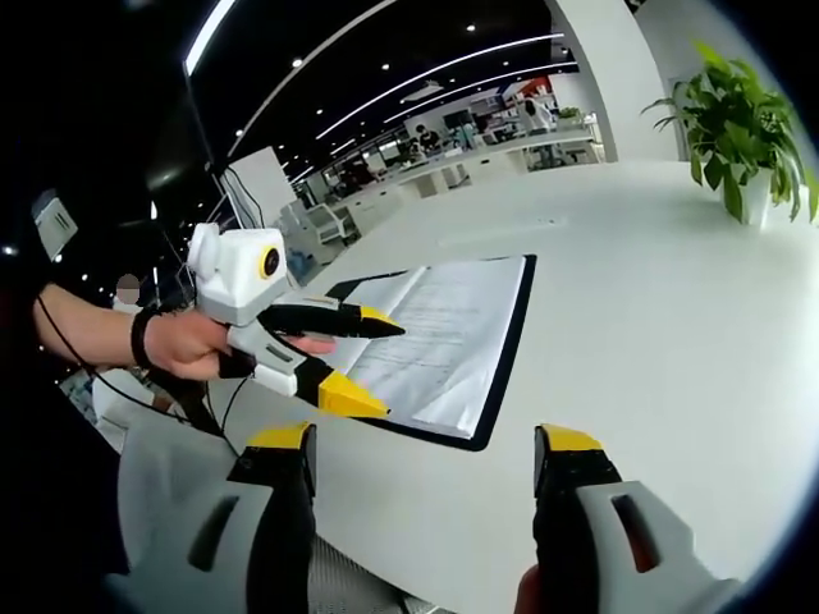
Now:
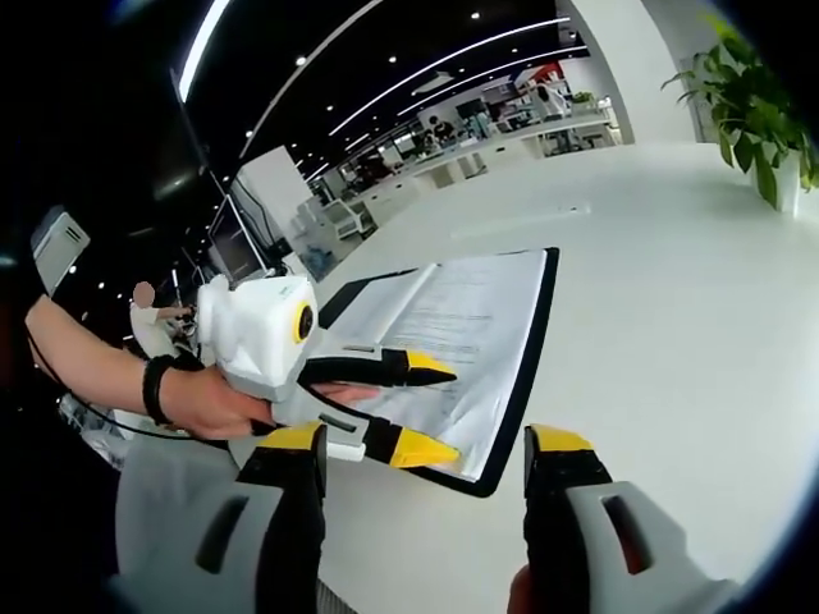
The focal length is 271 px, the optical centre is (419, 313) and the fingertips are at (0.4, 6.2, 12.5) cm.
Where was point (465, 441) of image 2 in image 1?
[458, 405]
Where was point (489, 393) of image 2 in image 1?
[477, 369]
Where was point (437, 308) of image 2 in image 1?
[429, 304]
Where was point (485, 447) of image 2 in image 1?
[476, 411]
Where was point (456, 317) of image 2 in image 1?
[446, 311]
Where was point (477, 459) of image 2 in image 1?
[470, 420]
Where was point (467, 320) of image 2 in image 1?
[457, 313]
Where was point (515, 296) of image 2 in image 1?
[497, 294]
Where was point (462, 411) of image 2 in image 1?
[455, 381]
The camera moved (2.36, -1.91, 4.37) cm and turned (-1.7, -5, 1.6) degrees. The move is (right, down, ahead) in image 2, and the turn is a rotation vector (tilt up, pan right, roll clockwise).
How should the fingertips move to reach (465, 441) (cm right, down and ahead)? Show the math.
Match in image 1: (458, 405)
Lens distortion: too large to triangulate
Depth by eye ≈ 18.1 cm
Right of the camera ≈ 3.3 cm
Down from the camera ≈ 9.5 cm
From the fingertips = (right, down, depth) - fingertips = (3.3, 9.5, 18.1) - (0.4, 6.2, 12.5) = (2.9, 3.3, 5.6) cm
Between the fingers? no
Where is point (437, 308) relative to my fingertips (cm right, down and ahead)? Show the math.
Match in image 1: (429, 304)
Lens distortion: small
With the camera's turn undone = (429, 304) rotated by (1.7, 5, -1.6) degrees = (452, 295)
Disparity in x = 452 - 437 = 15 px
Pixels from centre = 452 - 419 = 33 px
Depth = (focal length × move right - pixels from centre × move ahead) / disparity = (271 × 2.36 - 33 × 4.37) / 15 = (639.56 - 144.21) / 15 = 495.35 / 15 = 33.0 cm
Right of the camera = (x - centre x) × depth / focal length = (437 - 419) × 33.0 / 271 = 2.2 cm
Down from the camera = (y - centre y) × depth / focal length = (308 - 313) × 33.0 / 271 = -0.6 cm
From the fingertips = (right, down, depth) - fingertips = (2.2, -0.6, 33.0) - (0.4, 6.2, 12.5) = (1.8, -6.8, 20.5) cm
Between the fingers? no
